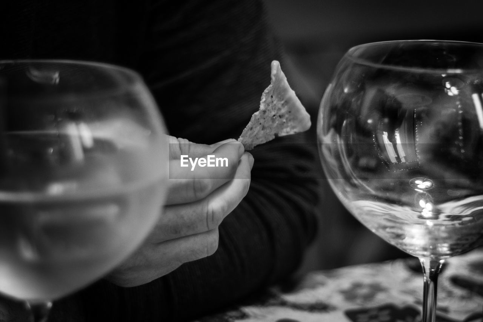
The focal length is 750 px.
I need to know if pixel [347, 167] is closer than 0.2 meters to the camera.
No
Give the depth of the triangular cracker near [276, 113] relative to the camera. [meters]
The camera is 0.474 meters from the triangular cracker near [276, 113].
